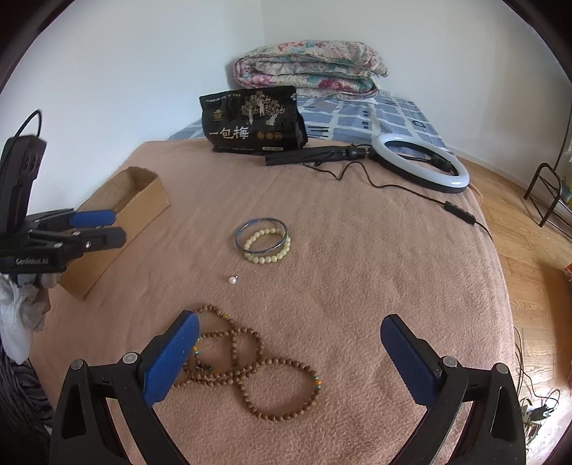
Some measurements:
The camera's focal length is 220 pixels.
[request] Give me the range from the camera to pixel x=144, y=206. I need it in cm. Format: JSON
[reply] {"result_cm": 30.8}
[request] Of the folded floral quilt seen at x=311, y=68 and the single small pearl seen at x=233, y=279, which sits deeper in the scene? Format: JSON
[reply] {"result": "folded floral quilt"}
